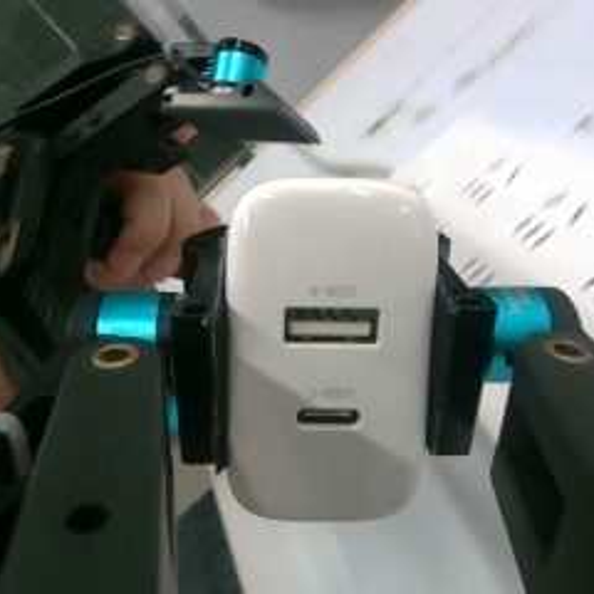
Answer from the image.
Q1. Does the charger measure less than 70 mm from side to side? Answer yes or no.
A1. yes

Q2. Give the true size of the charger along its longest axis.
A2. 61 mm

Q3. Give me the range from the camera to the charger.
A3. 90 mm

